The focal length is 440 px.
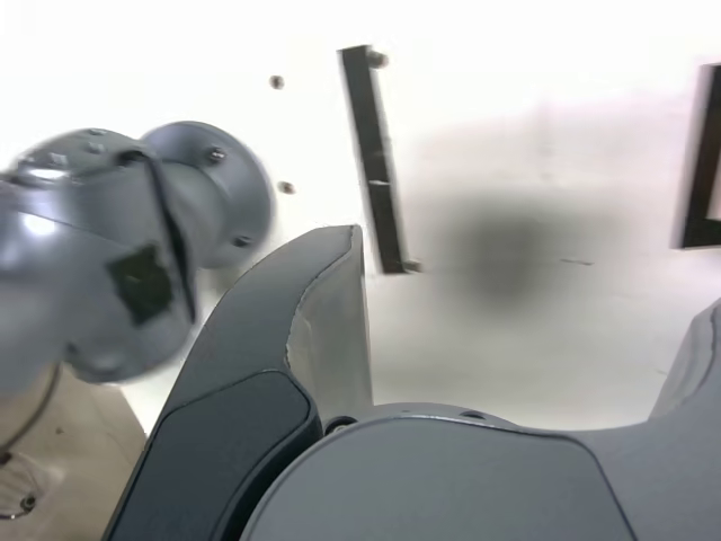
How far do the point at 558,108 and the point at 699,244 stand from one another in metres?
0.126

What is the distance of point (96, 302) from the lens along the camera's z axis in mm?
195

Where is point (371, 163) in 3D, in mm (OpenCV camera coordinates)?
(9, -68, 281)

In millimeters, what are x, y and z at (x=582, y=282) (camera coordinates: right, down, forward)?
(153, 8, 295)

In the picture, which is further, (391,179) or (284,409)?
(391,179)

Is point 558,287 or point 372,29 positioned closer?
point 372,29

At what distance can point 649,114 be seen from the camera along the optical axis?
240 millimetres

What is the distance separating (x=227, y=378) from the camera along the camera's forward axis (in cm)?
7.6

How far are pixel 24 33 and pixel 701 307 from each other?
18.65 inches

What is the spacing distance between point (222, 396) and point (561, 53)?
249 mm

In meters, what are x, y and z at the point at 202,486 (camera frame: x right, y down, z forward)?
(-0.021, 0.030, 0.061)

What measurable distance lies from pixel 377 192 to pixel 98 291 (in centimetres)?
17.1

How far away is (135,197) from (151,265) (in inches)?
1.29

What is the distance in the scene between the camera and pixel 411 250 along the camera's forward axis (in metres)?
0.306

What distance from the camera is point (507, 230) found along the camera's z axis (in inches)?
11.30

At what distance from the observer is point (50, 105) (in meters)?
0.298

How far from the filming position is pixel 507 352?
0.335m

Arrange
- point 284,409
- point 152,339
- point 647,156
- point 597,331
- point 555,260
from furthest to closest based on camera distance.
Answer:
point 597,331 > point 555,260 > point 647,156 > point 152,339 > point 284,409

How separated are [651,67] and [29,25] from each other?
366mm

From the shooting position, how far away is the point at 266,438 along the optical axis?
65 millimetres

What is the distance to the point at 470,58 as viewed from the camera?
0.793 ft

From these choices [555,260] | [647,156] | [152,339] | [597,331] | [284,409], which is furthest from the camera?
[597,331]
